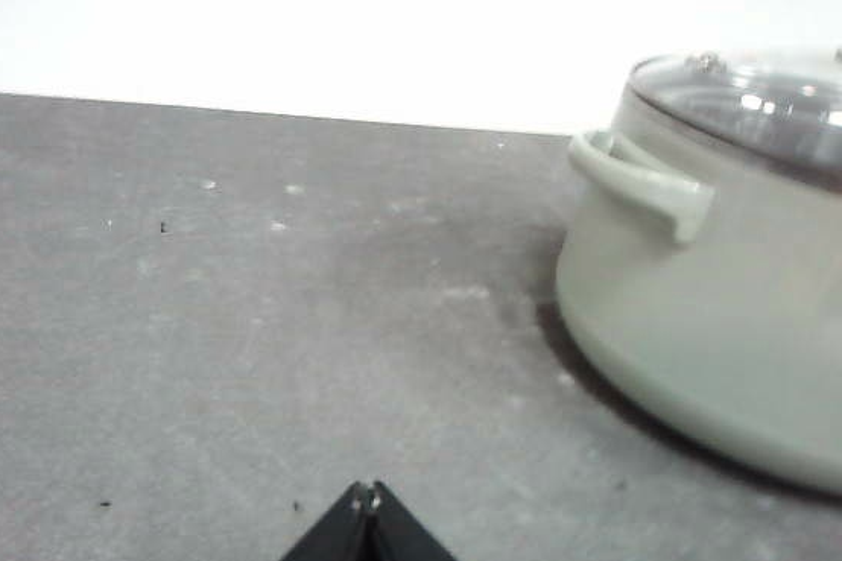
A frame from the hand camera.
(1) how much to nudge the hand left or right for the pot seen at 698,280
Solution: Just about 13.8 centimeters right.
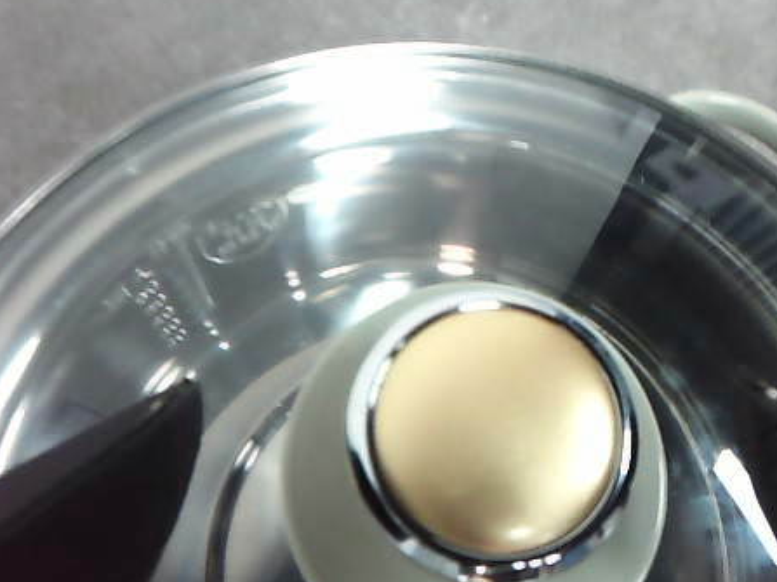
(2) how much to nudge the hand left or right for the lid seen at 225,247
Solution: Just about 6.4 centimeters left.
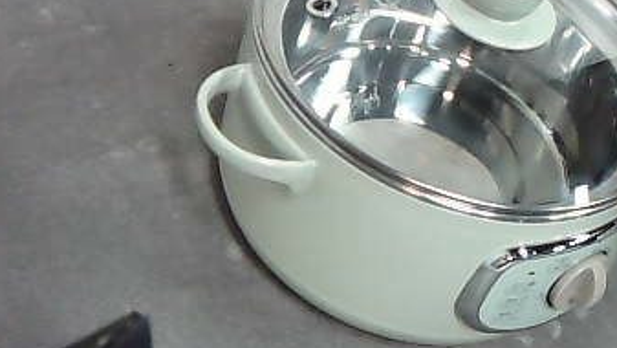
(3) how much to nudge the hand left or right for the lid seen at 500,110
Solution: Just about 4.8 centimeters right.
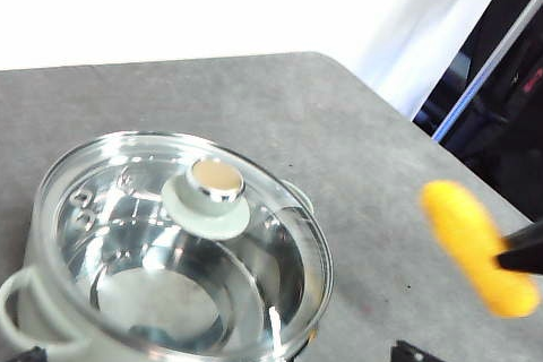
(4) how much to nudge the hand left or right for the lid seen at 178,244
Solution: Just about 4.2 centimeters left.
